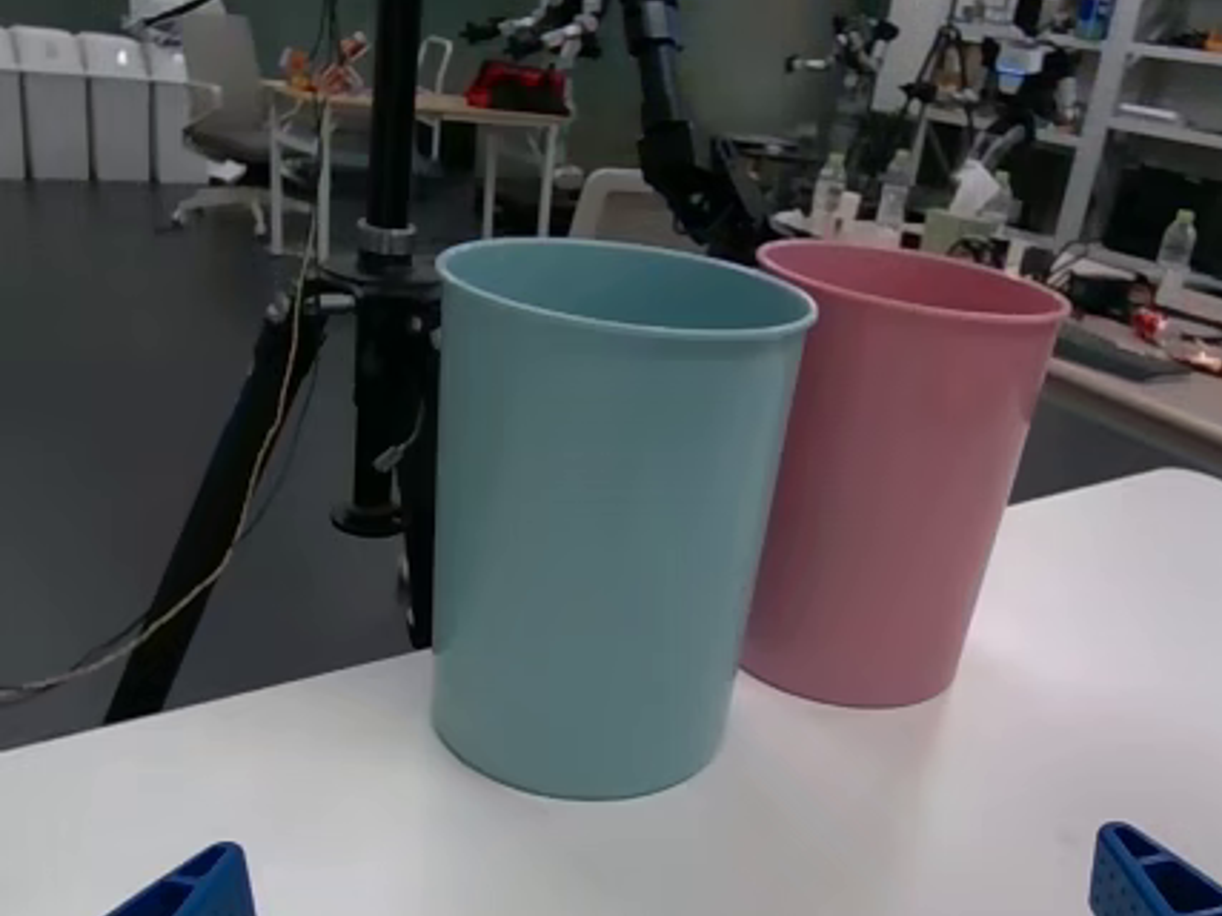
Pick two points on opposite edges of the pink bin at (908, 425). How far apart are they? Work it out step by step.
Physical size ≈ 26.6 cm
Opposite edges: (867, 704), (917, 252)
Apparent size = √((917 − 867)² + (704 − 252)²) = 455 px
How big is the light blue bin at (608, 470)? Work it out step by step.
Physical size ≈ 26.7 cm
Opposite edges: (620, 797), (627, 248)
Apparent size = √((627 − 620)² + (797 − 248)²) = 549 px
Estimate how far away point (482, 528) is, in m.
0.467
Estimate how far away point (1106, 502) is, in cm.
97.0
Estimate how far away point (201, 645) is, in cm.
217.3
